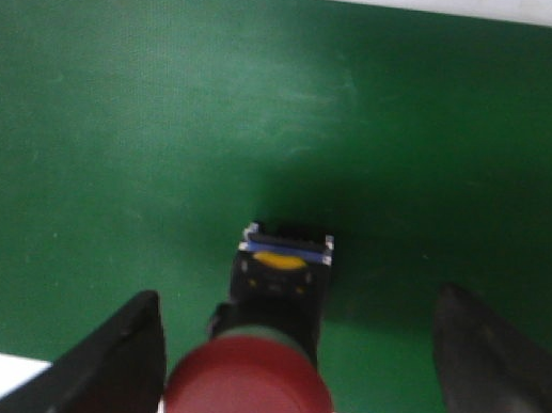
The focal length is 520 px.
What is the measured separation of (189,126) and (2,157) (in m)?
0.069

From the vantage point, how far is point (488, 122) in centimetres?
16.2

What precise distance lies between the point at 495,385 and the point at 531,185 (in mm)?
101

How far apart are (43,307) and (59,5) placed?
112mm

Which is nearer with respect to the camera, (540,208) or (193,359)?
(193,359)

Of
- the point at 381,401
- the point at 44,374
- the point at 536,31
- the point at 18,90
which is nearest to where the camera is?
the point at 44,374

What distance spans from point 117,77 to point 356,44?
0.078 meters

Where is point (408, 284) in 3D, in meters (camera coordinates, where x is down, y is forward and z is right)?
(0.027, 0.184, 0.046)

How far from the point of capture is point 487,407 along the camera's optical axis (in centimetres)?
8.9

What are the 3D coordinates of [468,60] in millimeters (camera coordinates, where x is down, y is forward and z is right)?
(-45, 157, 58)

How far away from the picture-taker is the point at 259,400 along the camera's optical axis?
0.362 ft

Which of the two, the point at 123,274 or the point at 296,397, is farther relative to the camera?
the point at 123,274

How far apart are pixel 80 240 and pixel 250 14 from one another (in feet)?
0.333

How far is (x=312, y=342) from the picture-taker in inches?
5.22

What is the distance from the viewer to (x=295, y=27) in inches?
6.33

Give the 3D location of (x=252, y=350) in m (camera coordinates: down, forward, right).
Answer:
(0.030, 0.113, -0.005)

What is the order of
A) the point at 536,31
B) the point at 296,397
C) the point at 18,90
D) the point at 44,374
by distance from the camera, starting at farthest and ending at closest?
the point at 18,90 → the point at 536,31 → the point at 296,397 → the point at 44,374

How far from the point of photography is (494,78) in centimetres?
15.8

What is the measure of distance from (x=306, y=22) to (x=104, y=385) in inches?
4.68

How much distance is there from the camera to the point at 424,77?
0.526 feet

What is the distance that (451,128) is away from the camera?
16.4 cm

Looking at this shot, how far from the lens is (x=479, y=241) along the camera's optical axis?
176 mm

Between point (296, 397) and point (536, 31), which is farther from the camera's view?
point (536, 31)
